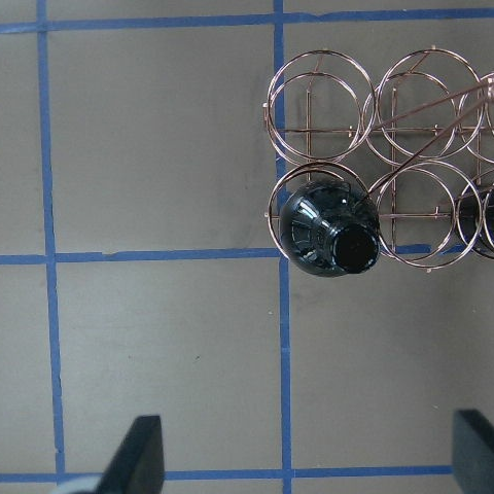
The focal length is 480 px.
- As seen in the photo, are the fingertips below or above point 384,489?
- Above
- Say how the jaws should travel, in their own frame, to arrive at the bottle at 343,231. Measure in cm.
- 2.6 cm to the right, 5.9 cm up, 8.8 cm forward
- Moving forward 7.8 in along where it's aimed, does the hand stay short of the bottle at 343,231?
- No
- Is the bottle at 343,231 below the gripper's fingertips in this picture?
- No
